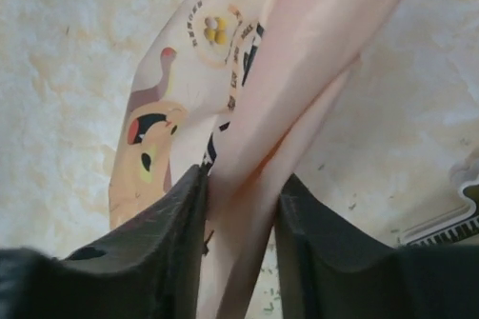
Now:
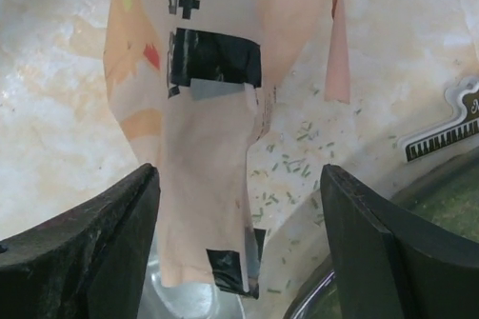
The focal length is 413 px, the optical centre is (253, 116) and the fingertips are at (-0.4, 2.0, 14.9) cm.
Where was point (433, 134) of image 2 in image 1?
[439, 230]
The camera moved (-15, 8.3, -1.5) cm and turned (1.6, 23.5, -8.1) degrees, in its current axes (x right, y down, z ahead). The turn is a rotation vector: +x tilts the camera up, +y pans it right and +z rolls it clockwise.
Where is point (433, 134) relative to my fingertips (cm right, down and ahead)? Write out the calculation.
Same point in image 1: (439, 230)
Lens distortion: small
With the camera's turn undone = (439, 230) rotated by (-1.6, -23.5, 8.1) degrees = (243, 245)
Shift in x = 243 - 433 = -190 px
Pixels from centre = 243 - 253 = -10 px
Depth = (focal length × move right - pixels from centre × move ahead) / shift = (413 × (-15) - (-10) × (-1.5)) / (-190) = (-6195 - 15) / (-190) = -6210 / (-190) = 32.7 cm
Right of the camera = (x - centre x) × depth / focal length = (433 - 253) × 32.7 / 413 = 14.3 cm
Down from the camera = (y - centre y) × depth / focal length = (134 - 116) × 32.7 / 413 = 1.4 cm
Offset = (right, down, depth) - fingertips = (14.3, 1.4, 32.7) - (-0.4, 2.0, 14.9) = (14.7, -0.6, 17.8) cm
Between the fingers? no
